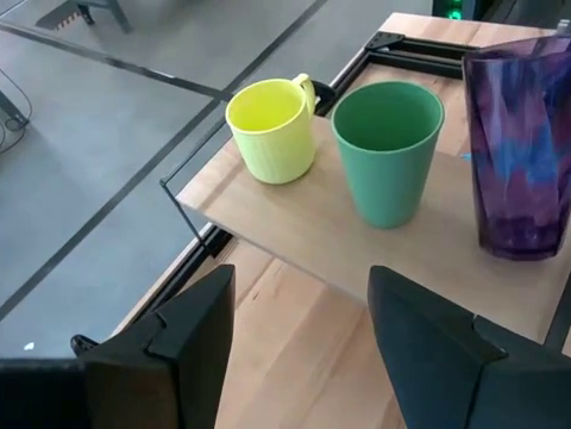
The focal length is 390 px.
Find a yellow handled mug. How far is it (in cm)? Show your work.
Position in the image: (269, 111)
Edge pixels: (266, 80), (282, 182)
Size in pixels = √((282 − 266)² + (182 − 80)²) = 103 px
Physical size ≈ 11.4 cm
Distance = focal length × physical size / size in pixels = 390 × 11.4 / 103 = 43.2 cm
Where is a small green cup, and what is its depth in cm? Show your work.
Position in the image: (388, 113)
Edge pixels: (360, 214), (398, 81)
Size in pixels = √((398 − 360)² + (214 − 81)²) = 138 px
Physical size ≈ 12.5 cm
Distance = focal length × physical size / size in pixels = 390 × 12.5 / 138 = 35.3 cm
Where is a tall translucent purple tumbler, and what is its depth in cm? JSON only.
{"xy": [534, 78], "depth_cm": 23.1}
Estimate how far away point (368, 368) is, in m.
0.451
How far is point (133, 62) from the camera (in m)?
2.908
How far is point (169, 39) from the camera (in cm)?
299.5
